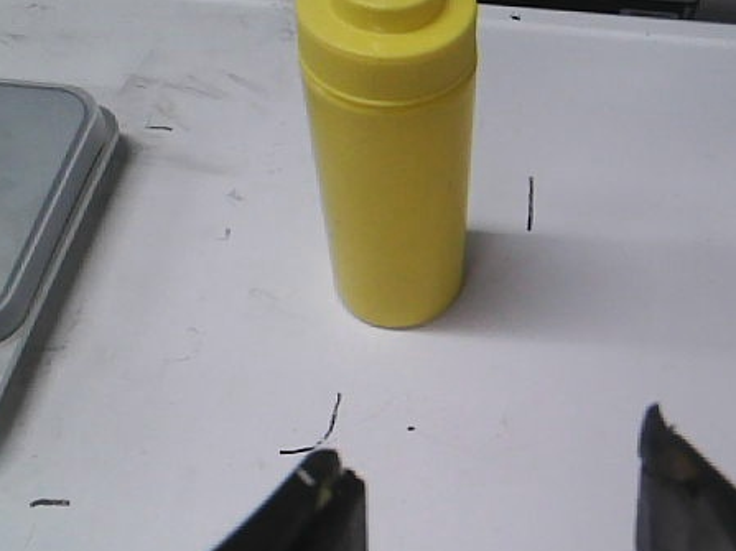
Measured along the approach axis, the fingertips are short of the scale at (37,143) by 28.5 centimetres.
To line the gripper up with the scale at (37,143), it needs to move 21.5 centimetres left.
